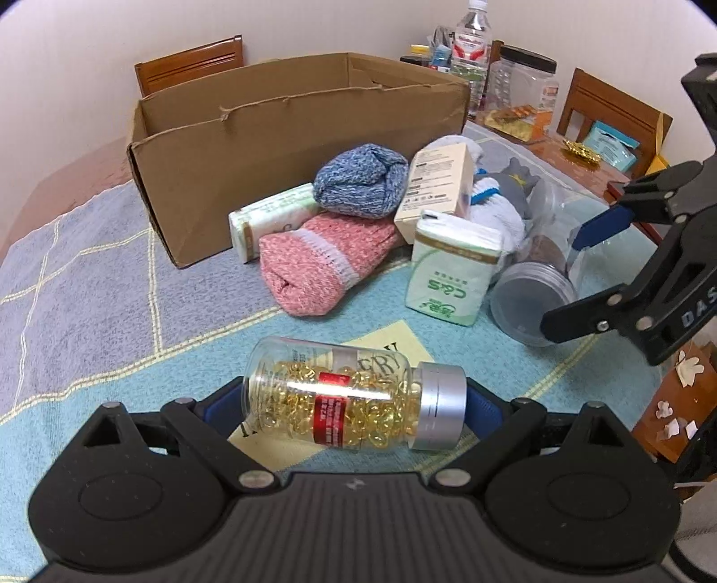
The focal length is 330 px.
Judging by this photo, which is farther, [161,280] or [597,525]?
[161,280]

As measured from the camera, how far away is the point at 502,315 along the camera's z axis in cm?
18.3

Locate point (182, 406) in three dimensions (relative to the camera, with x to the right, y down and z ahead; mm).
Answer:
(-52, 32, 88)

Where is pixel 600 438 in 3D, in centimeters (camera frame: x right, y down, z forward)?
(7.2, 4.0, 7.2)

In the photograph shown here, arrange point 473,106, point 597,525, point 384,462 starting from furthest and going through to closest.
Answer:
point 473,106
point 384,462
point 597,525

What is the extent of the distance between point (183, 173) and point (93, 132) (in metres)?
1.136

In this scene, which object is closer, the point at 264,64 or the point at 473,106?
the point at 264,64

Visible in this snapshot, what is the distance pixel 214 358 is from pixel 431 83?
0.322 m

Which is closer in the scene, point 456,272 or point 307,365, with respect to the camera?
point 307,365

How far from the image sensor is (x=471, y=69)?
1.411ft

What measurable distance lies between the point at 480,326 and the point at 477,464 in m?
0.145

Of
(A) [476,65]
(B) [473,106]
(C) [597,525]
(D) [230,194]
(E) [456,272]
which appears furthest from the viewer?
(B) [473,106]

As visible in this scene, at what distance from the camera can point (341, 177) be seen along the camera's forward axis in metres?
0.182

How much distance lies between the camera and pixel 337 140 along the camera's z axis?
8.77 inches

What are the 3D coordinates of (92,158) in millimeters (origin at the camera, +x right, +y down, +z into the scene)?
(-507, -276, 449)

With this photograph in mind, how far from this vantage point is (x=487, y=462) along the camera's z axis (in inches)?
2.51

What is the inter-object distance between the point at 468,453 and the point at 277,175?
0.691 ft

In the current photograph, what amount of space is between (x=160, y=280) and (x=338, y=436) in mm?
188

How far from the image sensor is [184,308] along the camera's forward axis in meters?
0.206

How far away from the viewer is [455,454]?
0.144 metres

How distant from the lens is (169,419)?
7.9cm

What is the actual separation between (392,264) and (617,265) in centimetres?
21.8

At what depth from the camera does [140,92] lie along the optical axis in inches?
31.58
